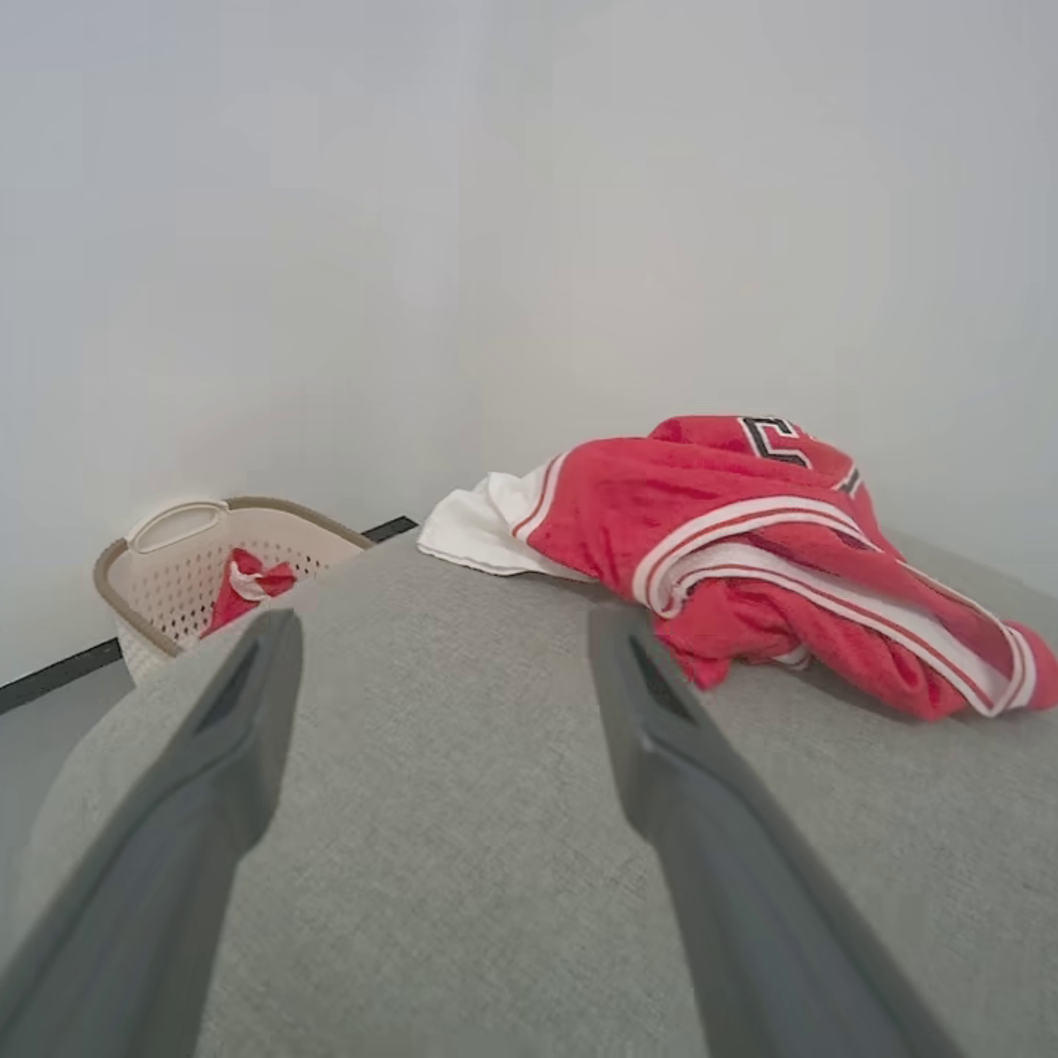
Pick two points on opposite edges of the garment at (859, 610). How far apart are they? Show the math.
Actual size ≈ 23.7 cm
Endpoints: (554, 460), (1052, 705)
Size in pixels = √((1052 - 554)² + (705 - 460)²) = 555 px
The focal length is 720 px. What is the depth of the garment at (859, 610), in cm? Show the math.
Depth = focal length × actual size / size in pixels = 720 × 23.7 / 555 = 30.7 cm
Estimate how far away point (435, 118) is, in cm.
80.5
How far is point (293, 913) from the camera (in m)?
0.222
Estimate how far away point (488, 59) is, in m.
0.767
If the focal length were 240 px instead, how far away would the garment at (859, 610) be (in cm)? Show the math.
Depth = focal length × actual size / size in pixels = 240 × 23.7 / 555 = 10.2 cm
